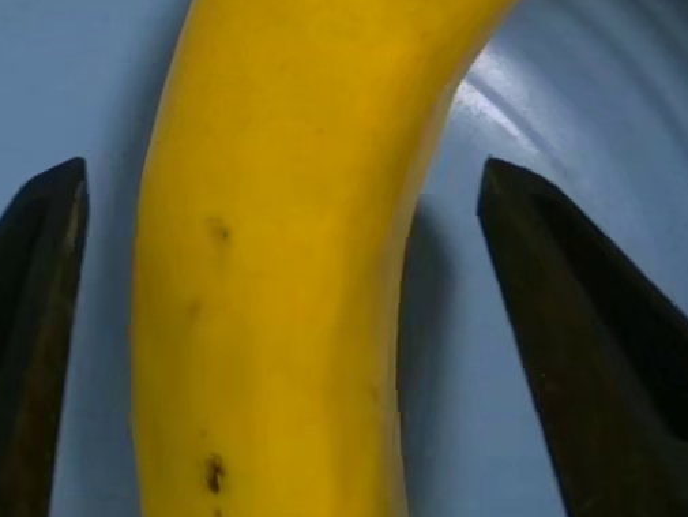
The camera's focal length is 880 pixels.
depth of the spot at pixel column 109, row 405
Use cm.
~14.8 cm
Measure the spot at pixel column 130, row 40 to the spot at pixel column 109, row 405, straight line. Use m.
~0.062 m
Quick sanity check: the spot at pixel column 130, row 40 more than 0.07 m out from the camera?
yes
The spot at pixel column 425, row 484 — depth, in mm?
~152 mm
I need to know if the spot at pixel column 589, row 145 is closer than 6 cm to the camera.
no
